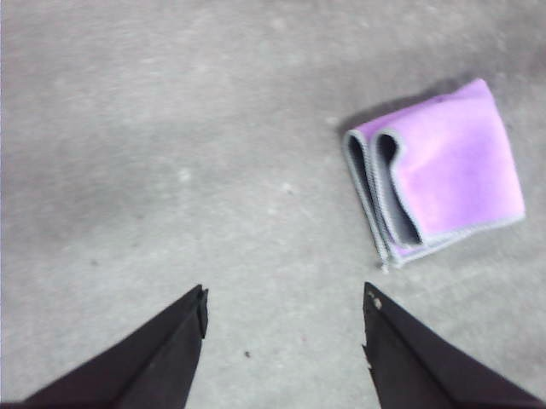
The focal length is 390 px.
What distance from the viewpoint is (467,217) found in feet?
1.067

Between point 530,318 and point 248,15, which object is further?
point 530,318

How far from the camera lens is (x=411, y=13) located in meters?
0.348

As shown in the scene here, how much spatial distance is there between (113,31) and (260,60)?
111mm

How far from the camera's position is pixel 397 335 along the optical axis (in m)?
0.094

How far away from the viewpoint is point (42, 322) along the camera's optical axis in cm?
25.7

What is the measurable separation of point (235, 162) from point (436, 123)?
16.4 centimetres

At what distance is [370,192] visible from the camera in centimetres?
31.6

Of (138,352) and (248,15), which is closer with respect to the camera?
(138,352)

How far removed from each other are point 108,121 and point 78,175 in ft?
0.144

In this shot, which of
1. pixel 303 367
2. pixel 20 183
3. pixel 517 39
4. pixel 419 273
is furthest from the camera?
pixel 517 39

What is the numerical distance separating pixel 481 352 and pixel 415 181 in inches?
6.20

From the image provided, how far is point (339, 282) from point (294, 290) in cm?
3.7

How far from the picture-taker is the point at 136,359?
0.082 m

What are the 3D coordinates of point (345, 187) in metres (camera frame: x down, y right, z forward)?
(-0.014, 0.050, 0.317)

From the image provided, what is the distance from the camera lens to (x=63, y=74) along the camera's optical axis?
10.88 inches

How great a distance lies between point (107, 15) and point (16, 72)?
7.6 centimetres

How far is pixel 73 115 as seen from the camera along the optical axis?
0.903 feet

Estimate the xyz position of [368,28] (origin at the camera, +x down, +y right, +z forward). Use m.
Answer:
(-0.152, 0.073, 0.337)

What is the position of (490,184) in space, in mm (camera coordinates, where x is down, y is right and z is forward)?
(-16, 176, 331)

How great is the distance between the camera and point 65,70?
277 mm

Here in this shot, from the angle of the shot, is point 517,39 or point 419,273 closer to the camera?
point 419,273

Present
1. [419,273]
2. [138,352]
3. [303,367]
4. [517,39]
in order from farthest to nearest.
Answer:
1. [517,39]
2. [419,273]
3. [303,367]
4. [138,352]
